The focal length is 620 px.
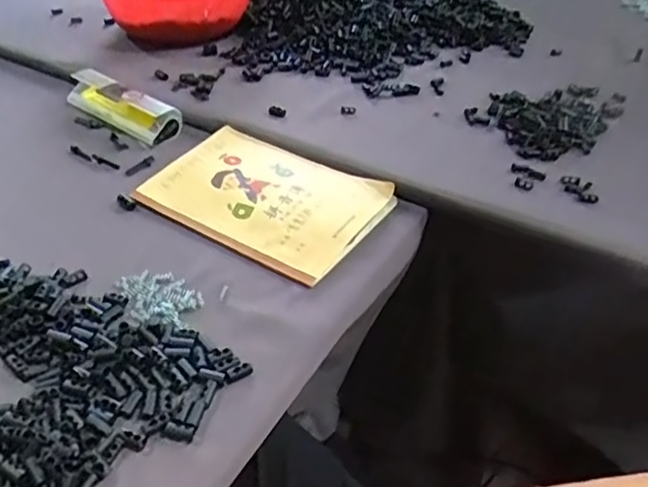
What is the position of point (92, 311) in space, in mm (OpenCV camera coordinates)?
(-176, 52, 462)

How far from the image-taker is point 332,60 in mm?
795

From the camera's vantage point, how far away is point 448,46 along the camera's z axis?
2.808 ft

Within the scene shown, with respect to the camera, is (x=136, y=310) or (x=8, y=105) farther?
(x=8, y=105)

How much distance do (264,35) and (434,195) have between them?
1.316 ft

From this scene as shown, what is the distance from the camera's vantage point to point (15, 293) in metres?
0.46

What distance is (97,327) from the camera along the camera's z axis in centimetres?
45.0

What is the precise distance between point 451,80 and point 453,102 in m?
0.07

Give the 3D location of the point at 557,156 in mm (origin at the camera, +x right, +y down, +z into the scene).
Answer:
(237, -88, 644)

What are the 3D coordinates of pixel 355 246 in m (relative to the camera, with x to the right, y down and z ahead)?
(0.027, 0.003, 0.539)

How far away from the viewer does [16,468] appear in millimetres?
354

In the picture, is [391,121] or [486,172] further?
[391,121]

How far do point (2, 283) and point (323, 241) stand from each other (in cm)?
26.1

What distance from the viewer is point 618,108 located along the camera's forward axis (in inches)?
28.69

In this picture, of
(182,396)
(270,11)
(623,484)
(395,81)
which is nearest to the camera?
(623,484)

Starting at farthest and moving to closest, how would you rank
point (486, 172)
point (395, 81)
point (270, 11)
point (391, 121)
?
point (270, 11), point (395, 81), point (391, 121), point (486, 172)

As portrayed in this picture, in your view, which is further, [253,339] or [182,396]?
[253,339]

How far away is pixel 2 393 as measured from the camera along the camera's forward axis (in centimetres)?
40.6

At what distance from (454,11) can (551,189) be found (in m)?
0.40

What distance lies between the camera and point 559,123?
66.7 cm

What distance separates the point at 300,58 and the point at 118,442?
22.02 inches

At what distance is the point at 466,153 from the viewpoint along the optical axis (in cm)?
63.3

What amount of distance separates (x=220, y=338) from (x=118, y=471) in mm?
118
